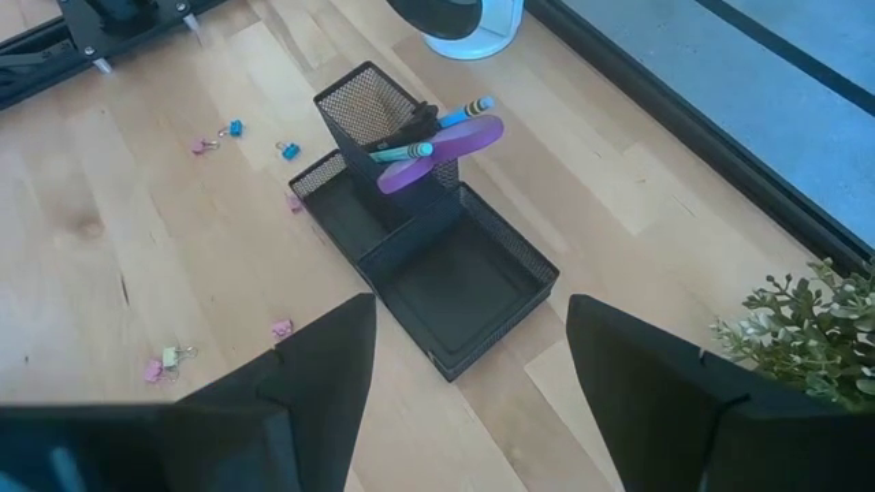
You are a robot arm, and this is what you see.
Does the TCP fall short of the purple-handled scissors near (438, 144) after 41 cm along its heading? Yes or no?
no

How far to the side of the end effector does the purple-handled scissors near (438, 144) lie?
1.0 cm left

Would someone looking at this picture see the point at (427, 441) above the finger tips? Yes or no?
no

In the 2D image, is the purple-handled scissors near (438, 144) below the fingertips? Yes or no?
no

